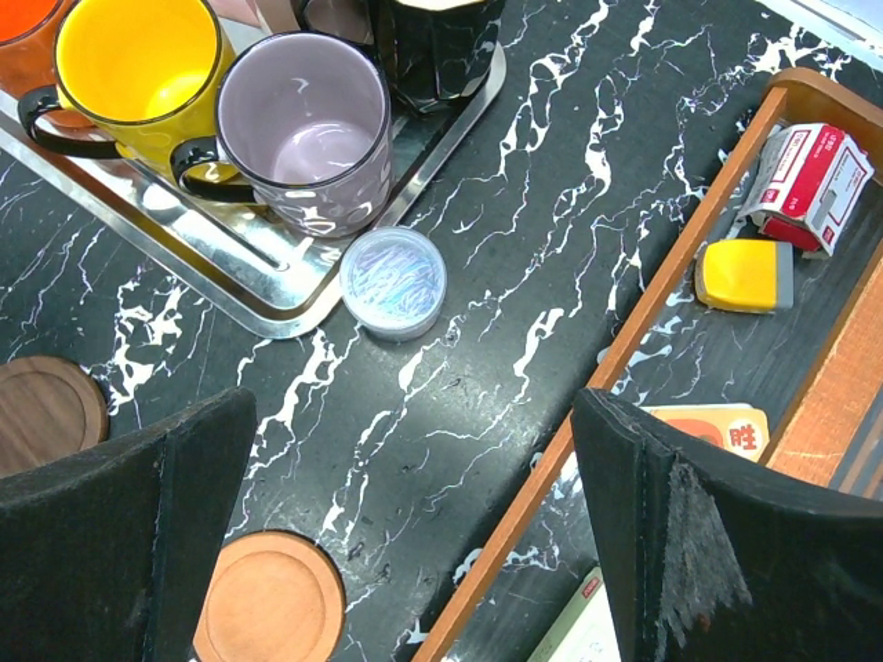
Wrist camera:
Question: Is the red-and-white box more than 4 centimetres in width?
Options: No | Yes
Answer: Yes

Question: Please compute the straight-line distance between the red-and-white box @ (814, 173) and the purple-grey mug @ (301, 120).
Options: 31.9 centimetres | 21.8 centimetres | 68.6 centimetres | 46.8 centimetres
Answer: 31.9 centimetres

